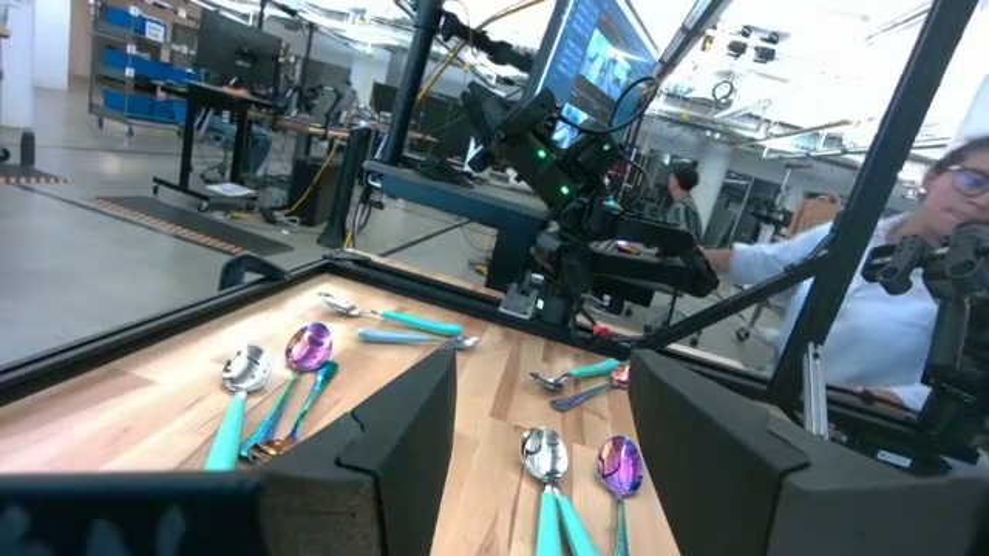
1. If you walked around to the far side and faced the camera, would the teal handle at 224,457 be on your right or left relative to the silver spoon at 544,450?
right
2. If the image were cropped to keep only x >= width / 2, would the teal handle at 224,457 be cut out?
yes
